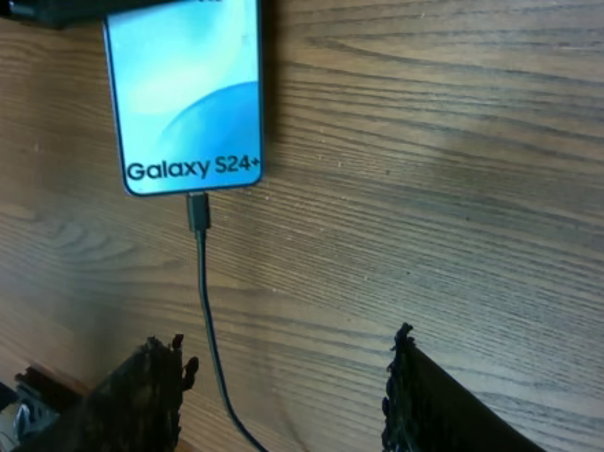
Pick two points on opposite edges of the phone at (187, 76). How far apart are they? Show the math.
Physical size: about 7.3 cm
Edge pixels: (110, 79), (261, 75)
Size in pixels = sqrt((261 - 110)^2 + (79 - 75)^2) = 151 px
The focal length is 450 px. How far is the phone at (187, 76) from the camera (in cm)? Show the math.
Depth = focal length * physical size / size in pixels = 450 * 7.3 / 151 = 21.8 cm
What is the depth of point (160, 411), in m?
0.082
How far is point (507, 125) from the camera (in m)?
0.210
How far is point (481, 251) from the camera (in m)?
0.231
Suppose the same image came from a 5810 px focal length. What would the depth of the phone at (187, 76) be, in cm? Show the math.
Depth = focal length * physical size / size in pixels = 5810 * 7.3 / 151 = 280.9 cm
